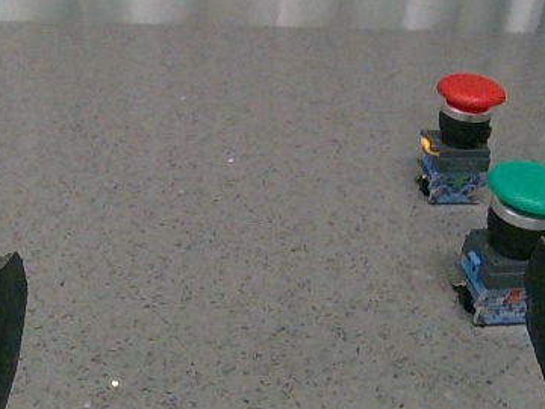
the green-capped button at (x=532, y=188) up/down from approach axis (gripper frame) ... Down 8.0 cm
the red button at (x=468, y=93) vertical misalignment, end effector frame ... Down 8.1 cm
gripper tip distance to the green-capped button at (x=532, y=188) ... 20.9 cm
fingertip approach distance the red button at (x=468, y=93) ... 23.7 cm
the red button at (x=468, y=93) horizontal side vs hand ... Right
